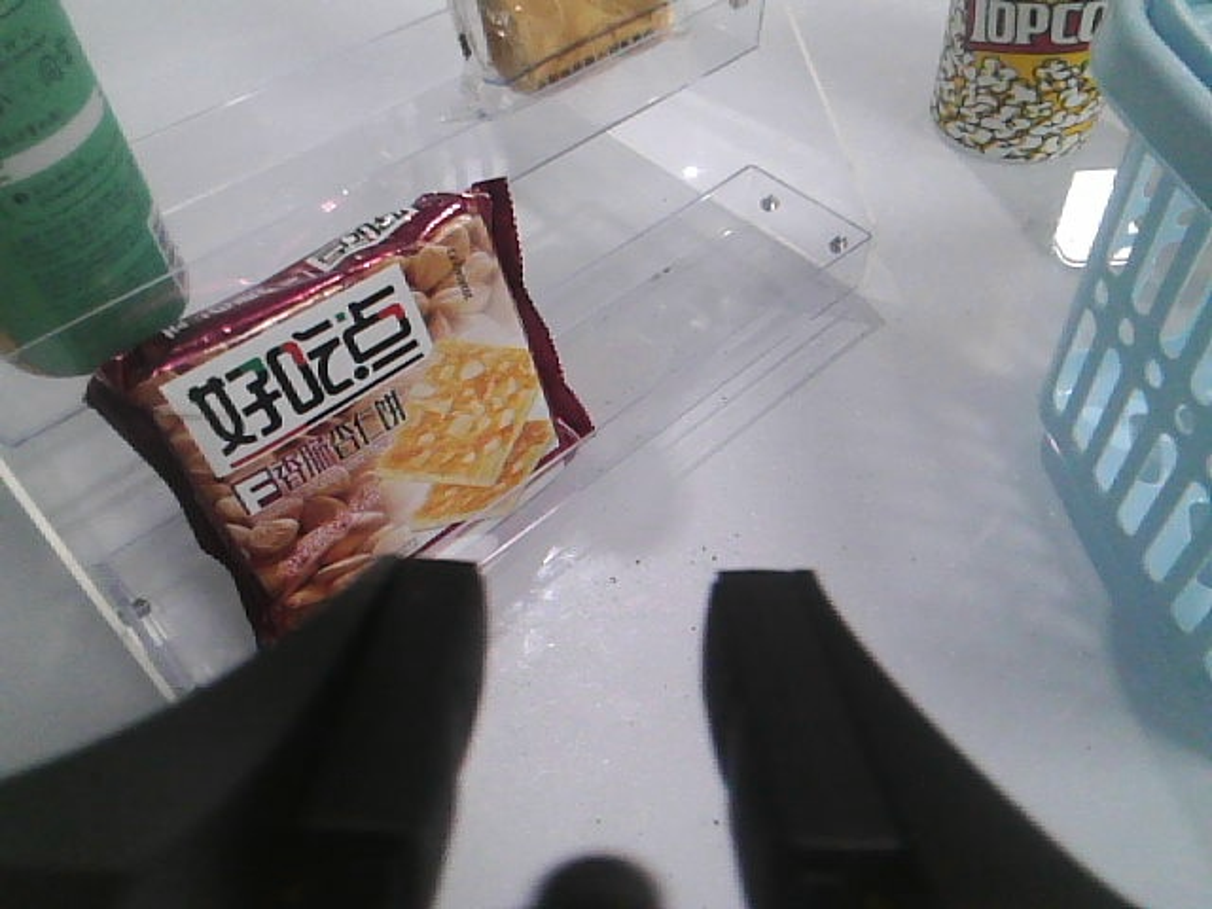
If the camera had to face the green bottle at pixel column 89, row 269 squarely, which way would it rotate, right or left?
(A) right
(B) left
B
Sweeping your eyes left to right across the picture, which one do you see second, the maroon snack packet at pixel column 372, row 402 or the green bottle at pixel column 89, row 269?
(A) the green bottle
(B) the maroon snack packet
B
